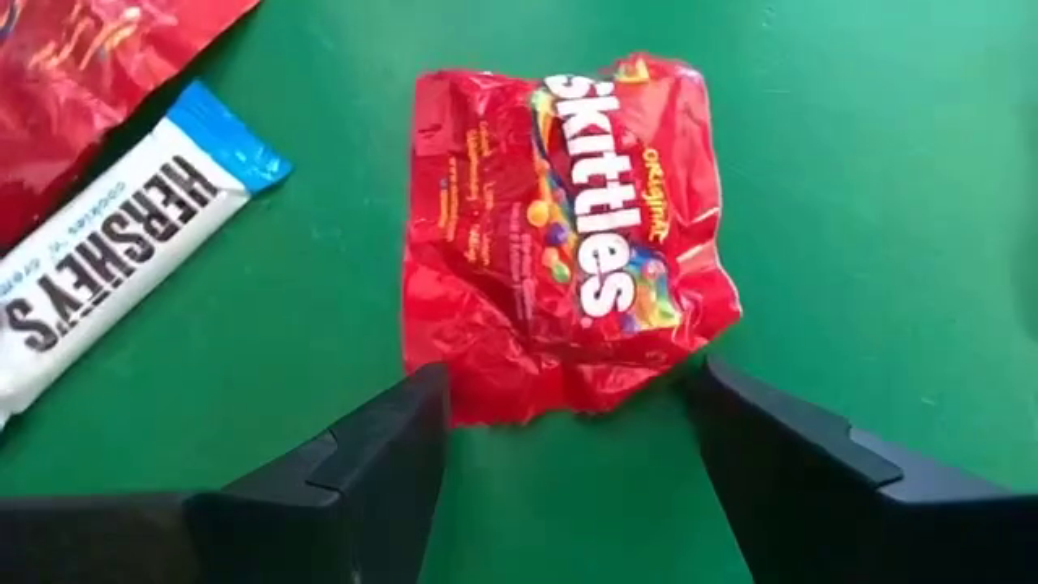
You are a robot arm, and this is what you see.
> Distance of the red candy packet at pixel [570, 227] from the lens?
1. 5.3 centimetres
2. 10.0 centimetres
2. 10.0 centimetres
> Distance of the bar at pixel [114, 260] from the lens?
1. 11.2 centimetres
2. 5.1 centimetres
1. 11.2 centimetres
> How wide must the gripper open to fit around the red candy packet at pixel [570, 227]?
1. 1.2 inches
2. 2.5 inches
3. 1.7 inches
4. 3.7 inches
2. 2.5 inches
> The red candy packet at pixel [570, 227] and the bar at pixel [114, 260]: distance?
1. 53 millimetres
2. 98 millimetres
2. 98 millimetres
